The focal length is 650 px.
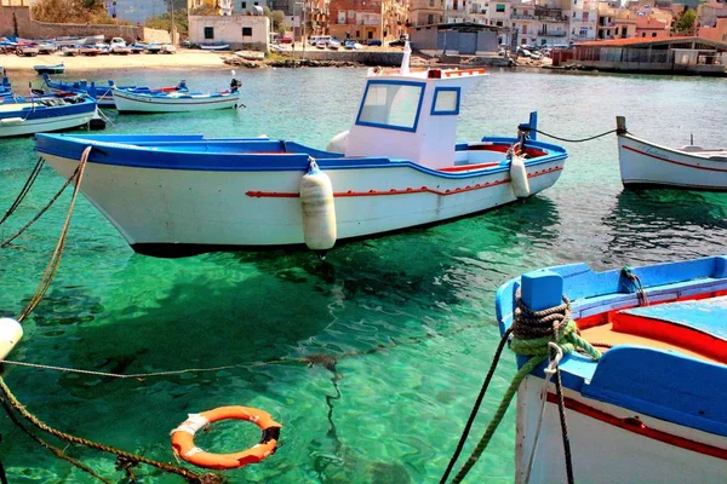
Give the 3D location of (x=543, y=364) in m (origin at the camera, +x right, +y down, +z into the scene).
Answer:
(1.08, 0.74, 3.92)

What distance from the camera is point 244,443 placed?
5727mm

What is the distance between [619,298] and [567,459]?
209cm

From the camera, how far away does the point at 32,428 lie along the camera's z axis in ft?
19.4

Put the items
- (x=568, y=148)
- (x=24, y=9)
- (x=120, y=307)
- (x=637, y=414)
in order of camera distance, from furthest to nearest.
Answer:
1. (x=24, y=9)
2. (x=568, y=148)
3. (x=120, y=307)
4. (x=637, y=414)

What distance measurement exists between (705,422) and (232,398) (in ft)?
14.3

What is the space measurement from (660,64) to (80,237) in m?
76.3

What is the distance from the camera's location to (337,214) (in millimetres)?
9773

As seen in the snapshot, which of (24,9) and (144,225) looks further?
(24,9)

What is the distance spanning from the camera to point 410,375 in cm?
697

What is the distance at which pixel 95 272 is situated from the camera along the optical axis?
9789 millimetres

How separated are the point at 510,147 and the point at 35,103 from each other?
17.8m

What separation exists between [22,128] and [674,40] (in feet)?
241

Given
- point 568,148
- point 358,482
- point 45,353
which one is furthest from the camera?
point 568,148

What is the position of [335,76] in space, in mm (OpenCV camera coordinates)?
(-2603, -15119, 59875)

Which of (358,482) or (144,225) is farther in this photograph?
(144,225)

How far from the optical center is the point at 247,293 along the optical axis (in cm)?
903

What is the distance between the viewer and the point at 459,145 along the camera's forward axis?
49.3 ft

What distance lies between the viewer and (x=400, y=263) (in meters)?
10.3

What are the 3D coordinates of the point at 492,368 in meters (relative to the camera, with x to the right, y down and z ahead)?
(0.81, 0.80, 4.12)

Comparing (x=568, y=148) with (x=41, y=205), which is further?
(x=568, y=148)

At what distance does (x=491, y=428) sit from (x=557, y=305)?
2.78 ft

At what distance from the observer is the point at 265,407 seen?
6367mm
